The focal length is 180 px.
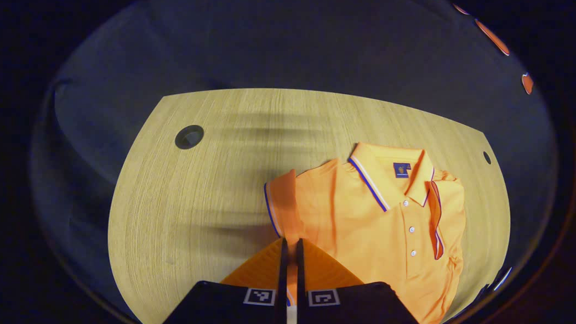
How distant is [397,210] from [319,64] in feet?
1.04

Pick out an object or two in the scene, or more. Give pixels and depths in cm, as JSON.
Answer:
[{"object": "orange polo shirt", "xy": [380, 231], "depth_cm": 18.9}]

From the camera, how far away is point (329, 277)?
7.6cm

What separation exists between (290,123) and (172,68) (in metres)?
0.30

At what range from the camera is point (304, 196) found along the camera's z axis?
218mm

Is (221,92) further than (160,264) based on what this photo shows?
Yes

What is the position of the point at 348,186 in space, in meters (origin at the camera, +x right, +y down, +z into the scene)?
(0.080, 0.037, 0.221)

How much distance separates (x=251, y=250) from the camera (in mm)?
179

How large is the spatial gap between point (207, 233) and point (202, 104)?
0.917 feet

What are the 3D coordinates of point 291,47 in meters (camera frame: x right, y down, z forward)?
(0.006, -0.234, 0.254)

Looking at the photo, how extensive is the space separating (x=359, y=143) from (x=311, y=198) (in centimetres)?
13.0

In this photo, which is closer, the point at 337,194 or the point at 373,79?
the point at 337,194

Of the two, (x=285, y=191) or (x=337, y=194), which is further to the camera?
(x=337, y=194)

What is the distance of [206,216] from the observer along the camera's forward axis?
0.20 metres

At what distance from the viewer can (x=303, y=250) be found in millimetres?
111

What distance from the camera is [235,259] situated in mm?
170

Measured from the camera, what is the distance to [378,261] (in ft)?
0.54

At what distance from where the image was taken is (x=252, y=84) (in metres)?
0.34
